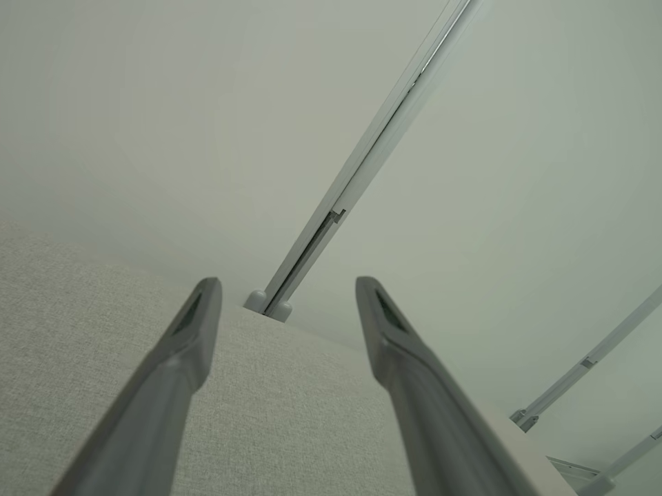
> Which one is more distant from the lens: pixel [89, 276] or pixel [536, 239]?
pixel [536, 239]
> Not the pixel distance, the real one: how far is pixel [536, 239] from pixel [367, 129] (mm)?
536
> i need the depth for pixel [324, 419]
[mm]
339
